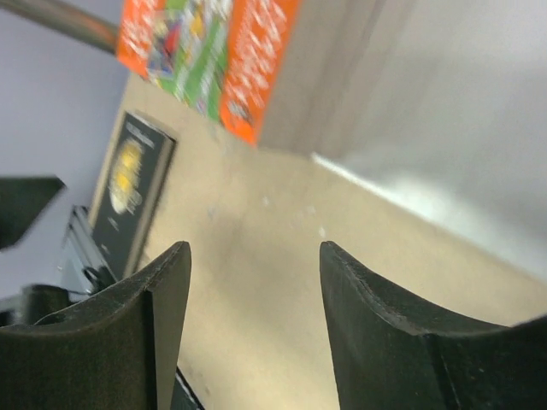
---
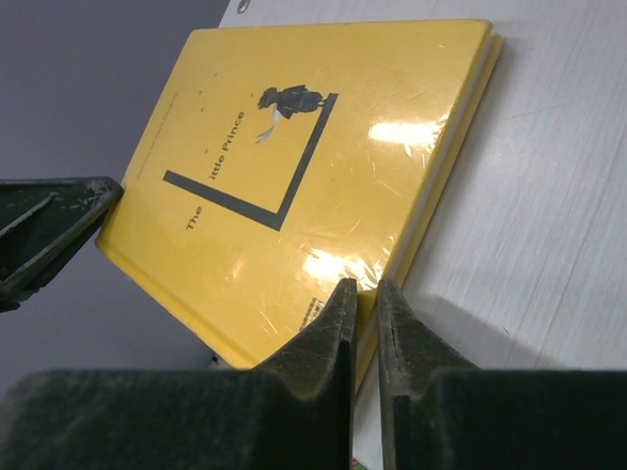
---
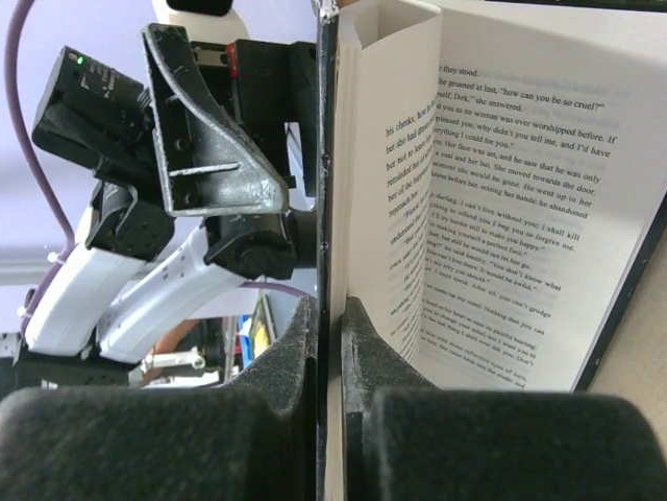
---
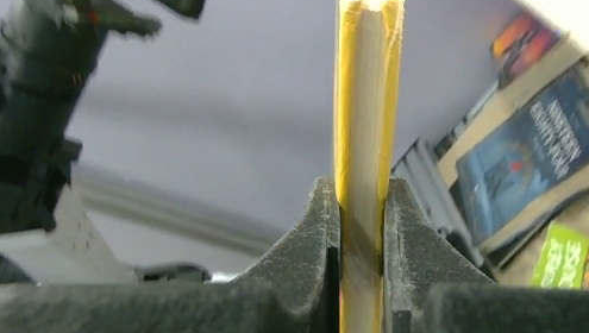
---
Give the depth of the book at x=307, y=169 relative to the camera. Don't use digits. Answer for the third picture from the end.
Eighteen centimetres

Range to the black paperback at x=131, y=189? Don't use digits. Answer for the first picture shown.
Fifty-two centimetres

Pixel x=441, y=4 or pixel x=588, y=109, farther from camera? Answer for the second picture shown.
Pixel x=441, y=4

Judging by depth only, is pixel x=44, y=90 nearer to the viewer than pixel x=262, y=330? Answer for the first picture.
Nope

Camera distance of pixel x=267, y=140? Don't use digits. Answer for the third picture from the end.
Twenty centimetres

